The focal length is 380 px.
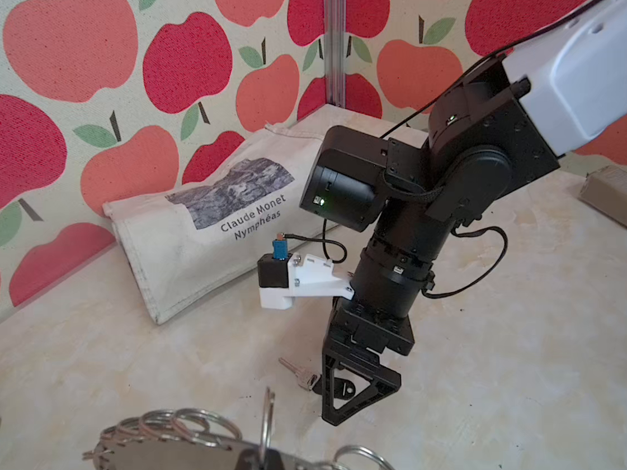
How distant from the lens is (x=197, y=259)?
1.612 feet

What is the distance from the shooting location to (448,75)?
2.592 ft

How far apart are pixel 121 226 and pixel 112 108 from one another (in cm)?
21.5

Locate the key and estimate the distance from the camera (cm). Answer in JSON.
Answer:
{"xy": [296, 372], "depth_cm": 43.1}

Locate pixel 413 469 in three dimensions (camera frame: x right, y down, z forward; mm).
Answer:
(90, 206, 363)

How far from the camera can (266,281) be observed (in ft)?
1.168

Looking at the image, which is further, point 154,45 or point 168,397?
point 154,45

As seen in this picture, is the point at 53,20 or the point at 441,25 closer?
the point at 53,20

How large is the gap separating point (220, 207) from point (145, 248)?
119 mm

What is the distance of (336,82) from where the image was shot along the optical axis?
942 mm

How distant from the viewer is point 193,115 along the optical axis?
2.255 ft

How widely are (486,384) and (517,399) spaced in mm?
28

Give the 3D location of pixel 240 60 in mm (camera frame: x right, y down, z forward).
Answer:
(-147, -315, 729)

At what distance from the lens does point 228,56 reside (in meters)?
0.705

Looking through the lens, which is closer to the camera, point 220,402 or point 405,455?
point 405,455

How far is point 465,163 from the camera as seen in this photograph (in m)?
0.265

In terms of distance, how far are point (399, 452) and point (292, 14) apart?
0.760m

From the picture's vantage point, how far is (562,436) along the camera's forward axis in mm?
386
